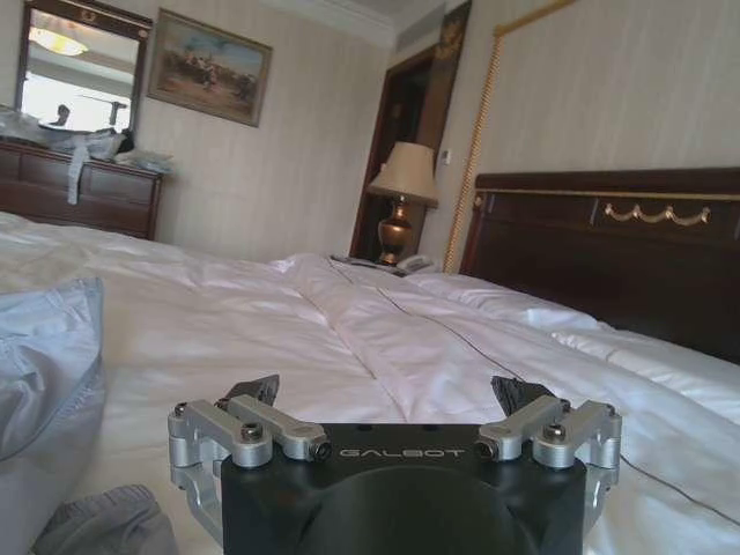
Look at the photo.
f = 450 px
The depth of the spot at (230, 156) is 3564 mm.
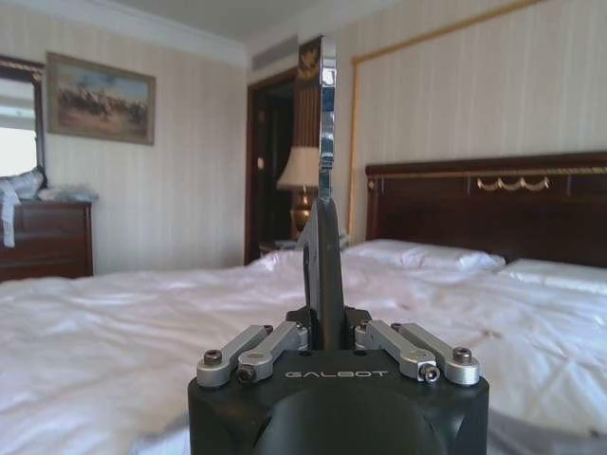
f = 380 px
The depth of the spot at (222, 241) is 3993 mm.
